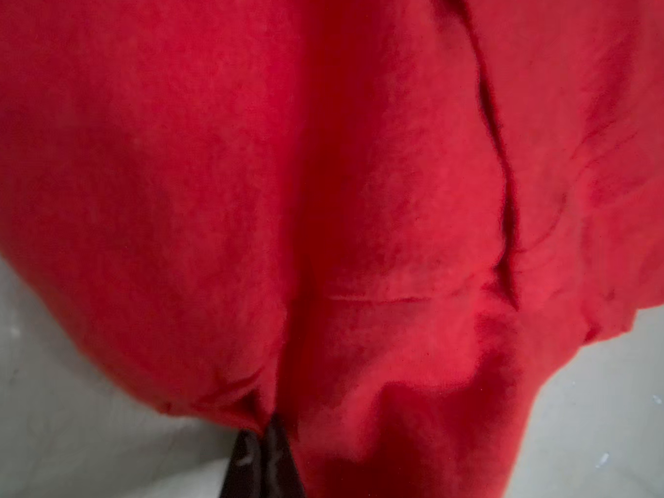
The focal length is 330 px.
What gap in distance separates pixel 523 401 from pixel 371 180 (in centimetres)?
8.4

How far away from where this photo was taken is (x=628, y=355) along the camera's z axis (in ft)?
0.667

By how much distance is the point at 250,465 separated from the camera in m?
0.071

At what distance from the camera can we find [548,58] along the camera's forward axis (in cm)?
10.0

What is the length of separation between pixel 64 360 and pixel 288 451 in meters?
0.054

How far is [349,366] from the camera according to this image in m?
0.083

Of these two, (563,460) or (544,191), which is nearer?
(544,191)

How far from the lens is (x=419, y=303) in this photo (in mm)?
86

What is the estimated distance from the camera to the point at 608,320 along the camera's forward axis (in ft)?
0.516

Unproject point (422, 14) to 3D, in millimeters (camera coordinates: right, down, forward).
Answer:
(17, -42, 67)

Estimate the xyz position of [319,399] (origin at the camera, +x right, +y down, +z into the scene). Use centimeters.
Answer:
(-0.4, 3.5, 8.3)

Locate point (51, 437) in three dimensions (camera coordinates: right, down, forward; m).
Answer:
(-0.064, 0.041, 0.065)

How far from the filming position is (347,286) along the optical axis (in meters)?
0.078

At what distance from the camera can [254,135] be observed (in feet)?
0.212

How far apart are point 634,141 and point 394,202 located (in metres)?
0.106

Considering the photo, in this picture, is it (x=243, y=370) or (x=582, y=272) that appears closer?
(x=243, y=370)

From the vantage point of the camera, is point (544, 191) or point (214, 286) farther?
point (544, 191)

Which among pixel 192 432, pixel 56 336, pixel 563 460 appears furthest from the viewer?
pixel 563 460

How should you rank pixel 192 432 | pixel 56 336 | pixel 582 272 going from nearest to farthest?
pixel 56 336
pixel 192 432
pixel 582 272

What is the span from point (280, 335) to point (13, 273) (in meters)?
0.059

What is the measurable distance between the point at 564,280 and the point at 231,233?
0.115m

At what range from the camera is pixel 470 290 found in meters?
0.103

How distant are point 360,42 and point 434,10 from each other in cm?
1.8
